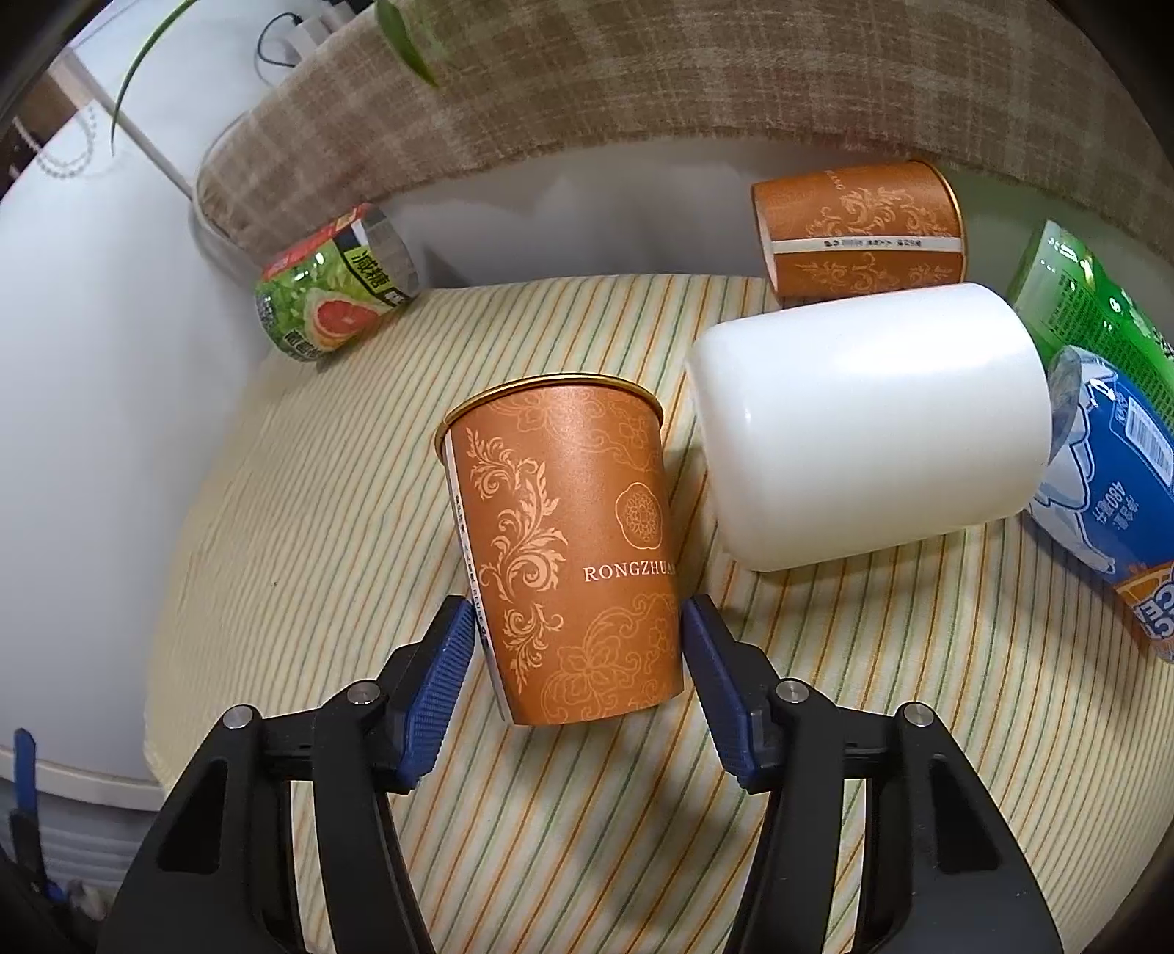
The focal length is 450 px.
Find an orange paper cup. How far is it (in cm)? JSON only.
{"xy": [552, 465], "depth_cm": 10.2}
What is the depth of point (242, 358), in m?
0.371
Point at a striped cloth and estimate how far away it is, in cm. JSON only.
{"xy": [609, 836], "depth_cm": 11.5}
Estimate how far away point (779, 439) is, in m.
0.087
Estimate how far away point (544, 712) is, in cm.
9.3
